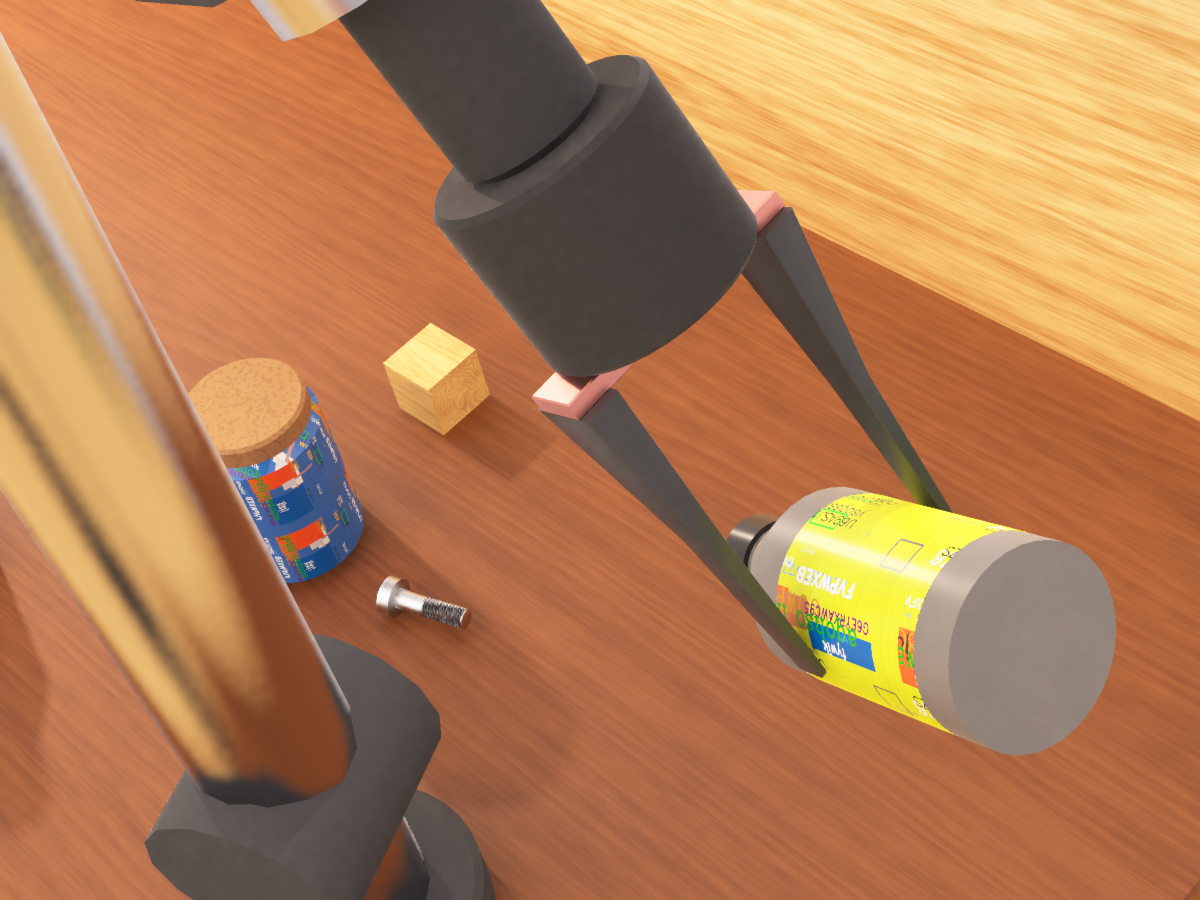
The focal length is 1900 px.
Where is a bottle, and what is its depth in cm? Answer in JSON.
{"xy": [938, 614], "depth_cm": 51.9}
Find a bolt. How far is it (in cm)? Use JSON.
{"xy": [407, 600], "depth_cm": 107.1}
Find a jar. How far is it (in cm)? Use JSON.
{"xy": [282, 463], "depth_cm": 104.0}
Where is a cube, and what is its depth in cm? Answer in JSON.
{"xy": [437, 378], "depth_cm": 114.8}
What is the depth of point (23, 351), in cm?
60.4
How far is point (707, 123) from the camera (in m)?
1.591
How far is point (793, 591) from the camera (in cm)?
57.5
